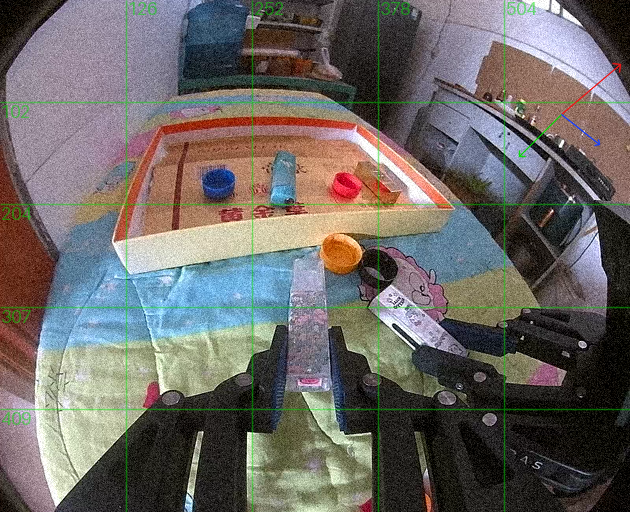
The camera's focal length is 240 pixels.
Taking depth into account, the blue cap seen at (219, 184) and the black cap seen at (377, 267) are 6.2 inches apart.
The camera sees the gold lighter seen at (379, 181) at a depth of 9.6 inches.
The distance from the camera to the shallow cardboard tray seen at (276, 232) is 6.3 inches.
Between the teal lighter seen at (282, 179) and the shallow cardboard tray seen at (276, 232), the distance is 3.1 inches.
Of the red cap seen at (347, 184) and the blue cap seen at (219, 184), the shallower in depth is the blue cap.
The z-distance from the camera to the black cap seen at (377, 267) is 7.1 inches.
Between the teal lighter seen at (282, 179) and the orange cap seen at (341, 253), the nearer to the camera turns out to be the orange cap.
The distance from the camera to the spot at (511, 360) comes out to 6.0 inches.
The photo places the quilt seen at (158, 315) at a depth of 5.0 inches.
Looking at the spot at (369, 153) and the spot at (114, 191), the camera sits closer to the spot at (114, 191).
